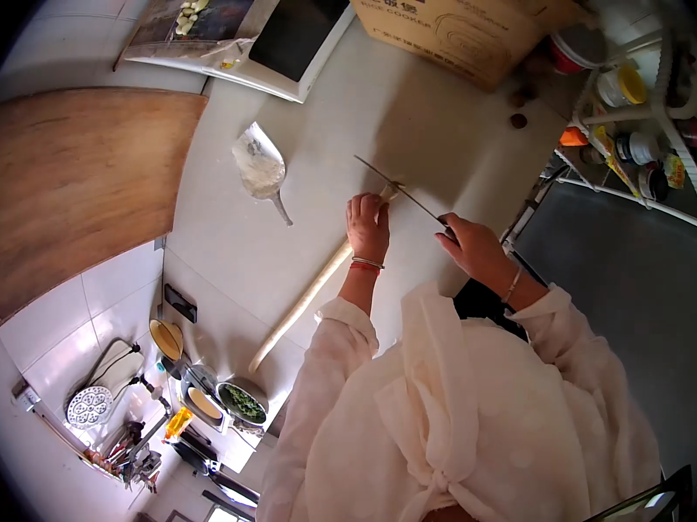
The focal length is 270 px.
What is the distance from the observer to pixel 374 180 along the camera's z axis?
48.3cm

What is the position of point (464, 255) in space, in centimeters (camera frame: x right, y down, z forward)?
(16.7, -0.8, 36.2)

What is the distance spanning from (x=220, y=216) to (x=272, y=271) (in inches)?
7.90

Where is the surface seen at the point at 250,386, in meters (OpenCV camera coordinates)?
(-0.373, 0.465, 0.876)

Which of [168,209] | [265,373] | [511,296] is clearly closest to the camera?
[511,296]

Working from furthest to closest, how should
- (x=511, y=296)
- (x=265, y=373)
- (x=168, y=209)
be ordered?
(x=265, y=373) > (x=168, y=209) > (x=511, y=296)

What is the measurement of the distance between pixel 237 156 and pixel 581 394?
70.0cm

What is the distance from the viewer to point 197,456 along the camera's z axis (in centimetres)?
136.0

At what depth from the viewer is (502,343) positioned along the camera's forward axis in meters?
0.239

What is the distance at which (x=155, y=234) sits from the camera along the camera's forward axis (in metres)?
0.646

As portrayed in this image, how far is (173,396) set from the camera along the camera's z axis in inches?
47.86

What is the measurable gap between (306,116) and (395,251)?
0.322 metres

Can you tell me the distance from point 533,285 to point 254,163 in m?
0.585

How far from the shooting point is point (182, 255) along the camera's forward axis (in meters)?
0.723

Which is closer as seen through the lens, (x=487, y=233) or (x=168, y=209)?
(x=487, y=233)

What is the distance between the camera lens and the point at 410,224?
490 millimetres

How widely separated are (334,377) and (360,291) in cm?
16.7

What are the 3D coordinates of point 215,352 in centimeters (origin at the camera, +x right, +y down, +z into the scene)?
(-49.6, 33.6, 86.3)

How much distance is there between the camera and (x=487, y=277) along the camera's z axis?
35.8 cm

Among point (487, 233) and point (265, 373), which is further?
point (265, 373)

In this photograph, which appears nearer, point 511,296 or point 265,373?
point 511,296

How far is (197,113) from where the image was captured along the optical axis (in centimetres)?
53.6

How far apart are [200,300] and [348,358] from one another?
0.614 meters
